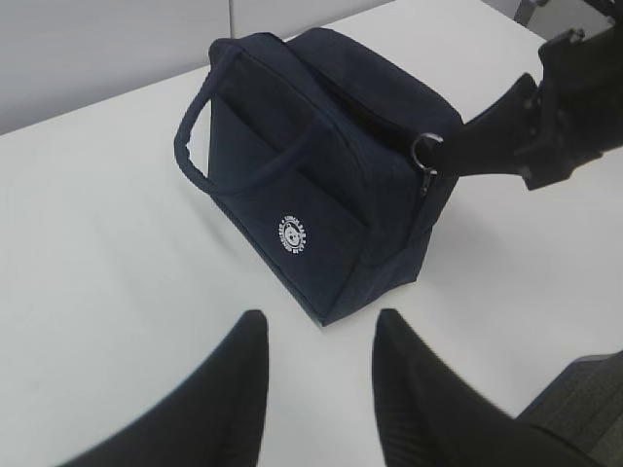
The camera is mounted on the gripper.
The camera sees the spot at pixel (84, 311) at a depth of 43.3 cm.
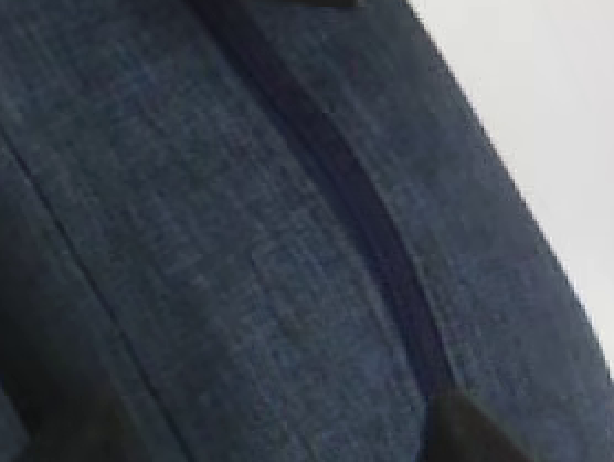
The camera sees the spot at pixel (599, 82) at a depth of 54.9 cm.
